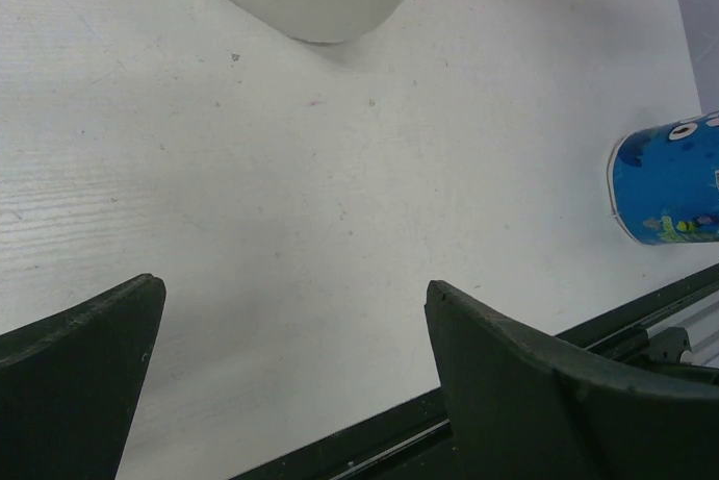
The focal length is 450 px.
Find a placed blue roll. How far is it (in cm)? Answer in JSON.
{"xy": [678, 167], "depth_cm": 36.4}
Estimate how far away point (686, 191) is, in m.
0.36
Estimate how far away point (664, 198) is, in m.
0.38
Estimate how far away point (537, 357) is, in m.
0.08
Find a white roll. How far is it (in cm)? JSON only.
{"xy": [317, 10], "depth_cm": 24.4}
